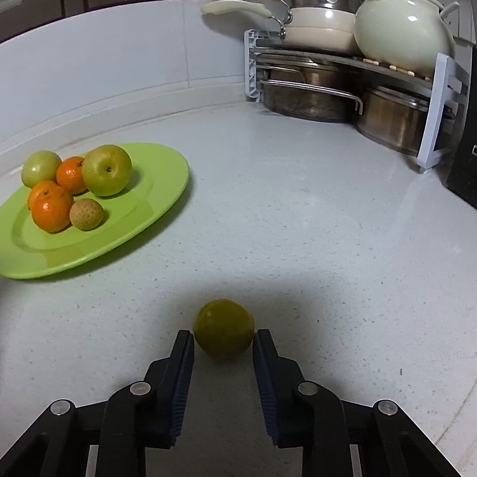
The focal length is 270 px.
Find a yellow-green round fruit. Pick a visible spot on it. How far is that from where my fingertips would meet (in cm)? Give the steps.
Where the fingertips would meet: at (225, 339), depth ~ 12.9 cm
Yellow-green round fruit: at (223, 327), depth ~ 11.6 cm
Forward = object depth - fingertip depth = 11.6 - 12.9 = -1.3 cm
Right of the fingertips ~ -0.1 cm
Down from the fingertips ~ -0.9 cm
Distance = sqrt(forward**2 + right**2 + down**2) = sqrt((-1.3)**2 + (-0.1)**2 + (-0.9)**2) = 1.6 cm
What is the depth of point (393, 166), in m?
0.289
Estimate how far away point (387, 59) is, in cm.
22.9
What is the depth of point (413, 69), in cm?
21.4
